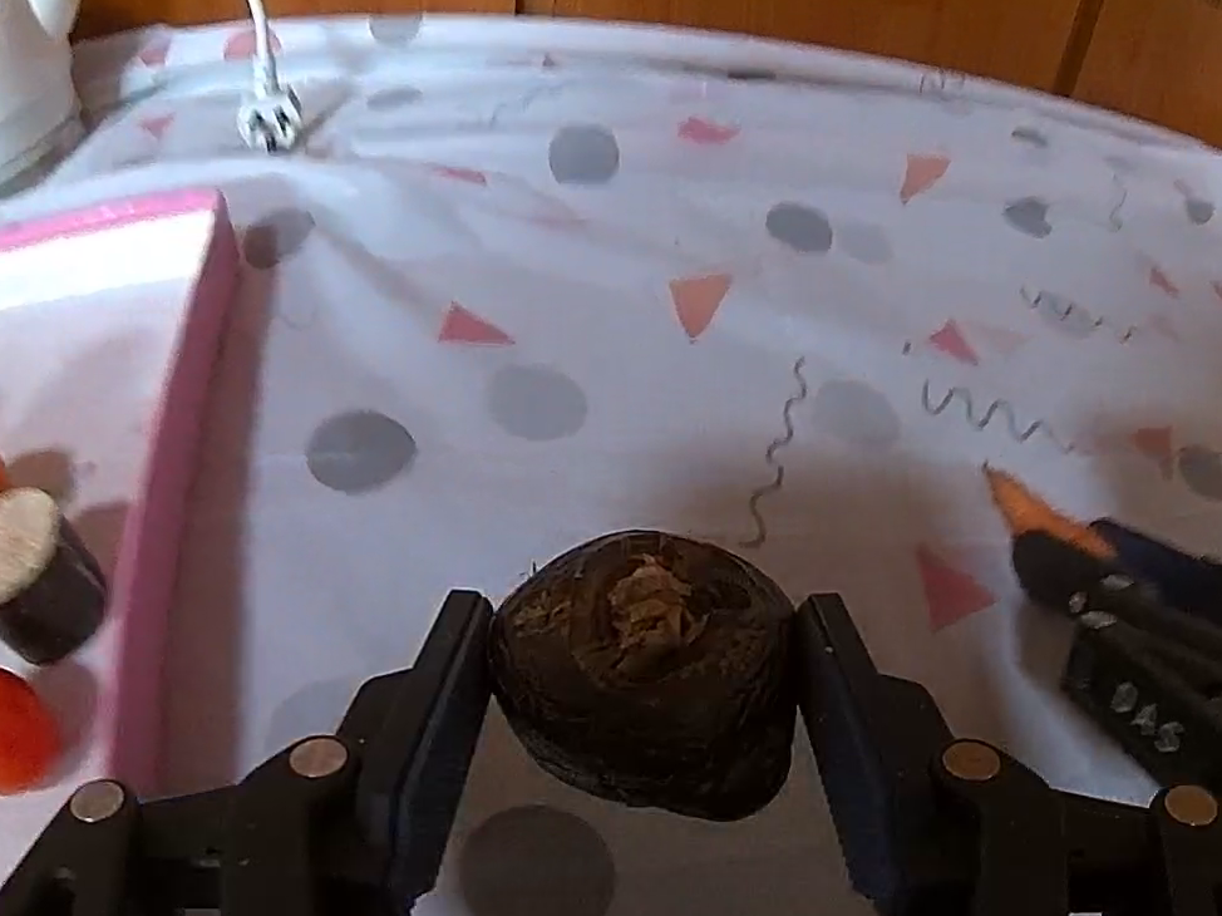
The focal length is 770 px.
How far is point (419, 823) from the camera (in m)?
0.073
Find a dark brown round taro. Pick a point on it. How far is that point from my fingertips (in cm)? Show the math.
Where the fingertips would meet: pixel (639, 606), depth ≈ 13.1 cm
Dark brown round taro: pixel (648, 665), depth ≈ 9.9 cm
Ahead = object depth − fingertip depth = 9.9 − 13.1 = -3.2 cm
Right of the fingertips ≈ 0.1 cm
Down from the fingertips ≈ 0.0 cm
Total distance = √(ahead² + right² + down²) = √((-3.2)² + 0.1² + 0.0²) = 3.2 cm
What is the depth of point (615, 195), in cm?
32.7
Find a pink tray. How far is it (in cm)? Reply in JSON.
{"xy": [177, 432], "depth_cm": 17.7}
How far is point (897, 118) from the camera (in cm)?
42.9
